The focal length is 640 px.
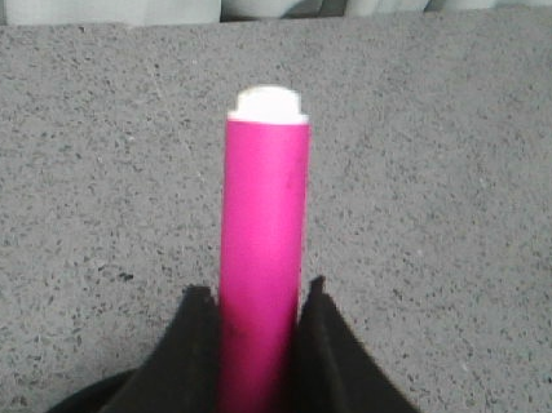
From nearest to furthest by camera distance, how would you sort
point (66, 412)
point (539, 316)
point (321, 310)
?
1. point (321, 310)
2. point (66, 412)
3. point (539, 316)

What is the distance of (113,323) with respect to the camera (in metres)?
0.247

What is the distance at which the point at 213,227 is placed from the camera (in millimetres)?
290

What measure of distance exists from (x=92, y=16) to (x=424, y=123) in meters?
0.206

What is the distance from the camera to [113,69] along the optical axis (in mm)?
336

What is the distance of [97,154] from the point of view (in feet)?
0.974

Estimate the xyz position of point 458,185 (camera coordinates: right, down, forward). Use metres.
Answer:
(0.102, -0.012, 0.360)

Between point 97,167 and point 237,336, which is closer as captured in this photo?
point 237,336

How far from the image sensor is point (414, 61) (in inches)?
16.90

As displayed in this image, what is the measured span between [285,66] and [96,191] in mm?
153

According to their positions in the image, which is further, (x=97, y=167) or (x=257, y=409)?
(x=97, y=167)

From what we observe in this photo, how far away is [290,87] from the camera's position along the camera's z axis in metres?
0.371

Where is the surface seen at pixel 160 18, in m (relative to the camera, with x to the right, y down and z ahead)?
(-0.068, -0.111, 0.368)

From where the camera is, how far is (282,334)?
11.1cm

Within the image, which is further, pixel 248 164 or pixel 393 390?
pixel 248 164

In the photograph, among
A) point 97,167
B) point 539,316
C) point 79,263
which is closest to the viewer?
point 79,263

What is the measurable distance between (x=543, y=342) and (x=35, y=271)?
0.227 m

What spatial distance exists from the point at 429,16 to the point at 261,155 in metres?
0.413

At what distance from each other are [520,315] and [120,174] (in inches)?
7.86

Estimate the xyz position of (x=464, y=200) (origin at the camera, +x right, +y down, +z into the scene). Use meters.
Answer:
(0.103, -0.003, 0.353)

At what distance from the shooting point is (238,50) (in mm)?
378

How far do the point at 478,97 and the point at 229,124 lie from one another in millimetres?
351

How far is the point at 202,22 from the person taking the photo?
15.30 inches
